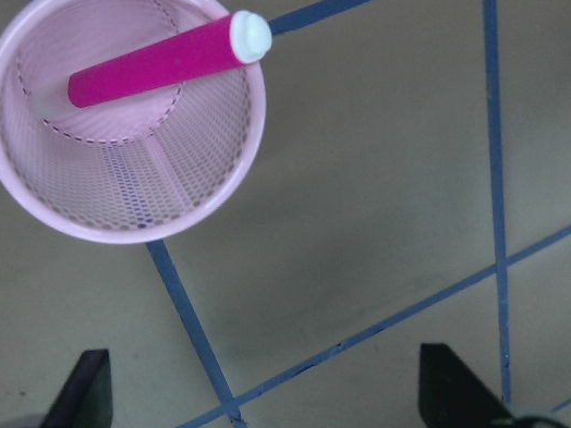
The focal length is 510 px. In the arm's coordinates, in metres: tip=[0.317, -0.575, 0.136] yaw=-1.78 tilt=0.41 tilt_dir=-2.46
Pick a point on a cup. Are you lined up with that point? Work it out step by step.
Cup: pixel (26, 192)
Spot straight below the gripper: (164, 195)
Offset right in the picture ≈ -0.063 m
Offset up in the picture ≈ 0.050 m
Picture right, in the arm's axes = (cos(yaw), sin(yaw)) = (cos(-1.78), sin(-1.78)) = (-0.208, -0.978)
Picture up, in the arm's axes = (-sin(yaw), cos(yaw)) = (0.978, -0.208)
Move = offset right × picture right + offset up × picture up = -0.063 × (-0.208, -0.978) + 0.050 × (0.978, -0.208) = (0.062, 0.051) m
New position = tip + move = (0.317, -0.575) + (0.062, 0.051) = (0.379, -0.524) m
Distance to move = √(0.062² + 0.051²) = 0.080 m
Lined up (within 0.02 m)? 0.080 ≥ 0.02, so no
